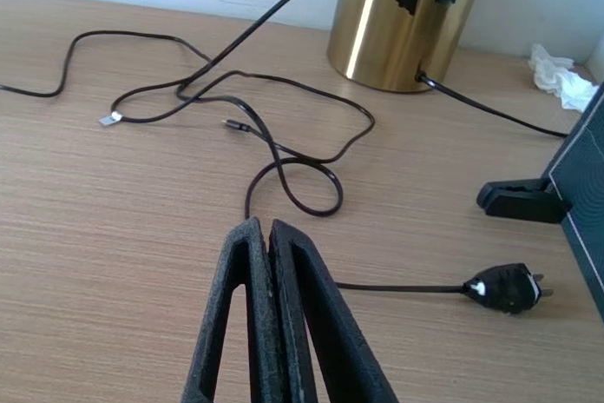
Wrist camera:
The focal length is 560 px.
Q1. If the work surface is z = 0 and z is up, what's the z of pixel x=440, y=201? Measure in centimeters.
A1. It's 0.0 centimeters up.

